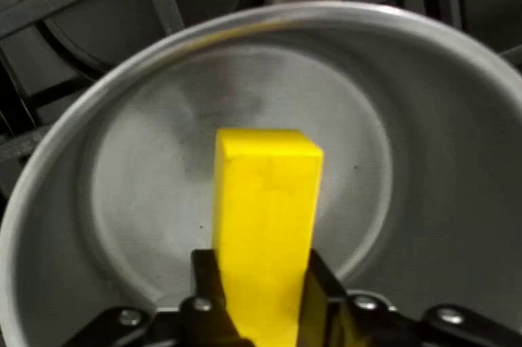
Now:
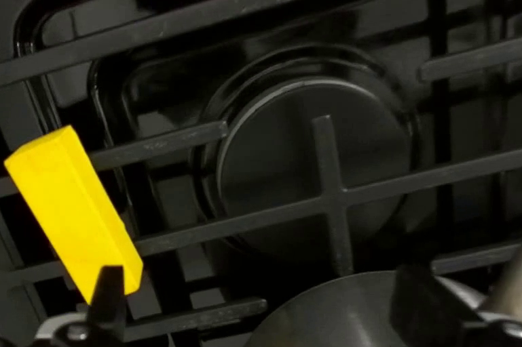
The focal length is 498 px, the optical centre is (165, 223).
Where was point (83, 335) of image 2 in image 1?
on the gripper
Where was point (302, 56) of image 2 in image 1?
out of view
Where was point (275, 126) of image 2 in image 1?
out of view
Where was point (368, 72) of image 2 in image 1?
out of view
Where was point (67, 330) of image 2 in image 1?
on the gripper
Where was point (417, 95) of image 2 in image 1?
out of view
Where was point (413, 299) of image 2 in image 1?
on the gripper
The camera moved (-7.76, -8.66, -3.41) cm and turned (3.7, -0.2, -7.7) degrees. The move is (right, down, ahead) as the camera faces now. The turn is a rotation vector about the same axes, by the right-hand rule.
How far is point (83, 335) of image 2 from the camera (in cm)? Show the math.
Match in image 1: it moves with the camera, so can't triangulate
Depth by eye ≈ 11.4 cm
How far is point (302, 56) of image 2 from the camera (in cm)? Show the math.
Match in image 1: out of view, so can't triangulate
Depth by eye ≈ 26.5 cm
